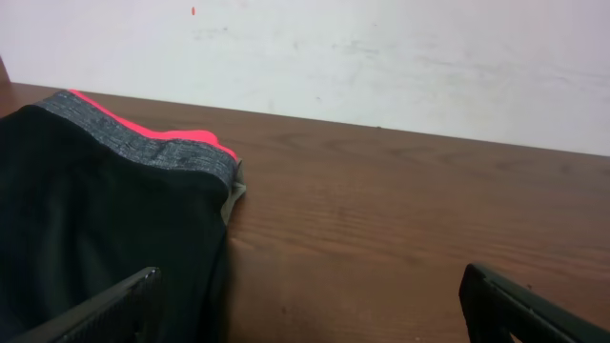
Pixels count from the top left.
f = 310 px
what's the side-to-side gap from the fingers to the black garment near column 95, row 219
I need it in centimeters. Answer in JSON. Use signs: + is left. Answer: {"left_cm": 13.6}
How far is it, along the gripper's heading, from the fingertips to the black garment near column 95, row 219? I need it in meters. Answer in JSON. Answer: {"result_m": 0.093}
